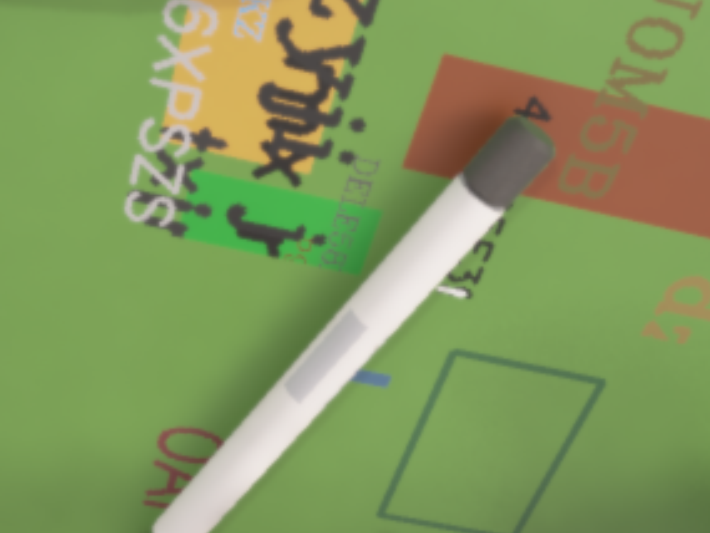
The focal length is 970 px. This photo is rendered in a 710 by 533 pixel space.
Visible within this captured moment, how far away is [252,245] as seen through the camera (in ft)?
0.477

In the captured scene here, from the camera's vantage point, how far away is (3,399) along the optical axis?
159mm

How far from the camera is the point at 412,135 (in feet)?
0.451

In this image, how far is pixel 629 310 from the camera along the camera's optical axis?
0.516 feet

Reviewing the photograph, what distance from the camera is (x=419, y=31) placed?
5.07 inches

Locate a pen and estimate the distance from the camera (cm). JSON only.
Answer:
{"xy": [352, 334], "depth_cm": 14.6}

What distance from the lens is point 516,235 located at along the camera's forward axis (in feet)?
0.485

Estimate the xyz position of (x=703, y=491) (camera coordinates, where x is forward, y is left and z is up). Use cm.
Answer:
(18.2, -6.3, -4.1)

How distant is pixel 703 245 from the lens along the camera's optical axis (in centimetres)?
15.1

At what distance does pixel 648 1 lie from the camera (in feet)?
0.424
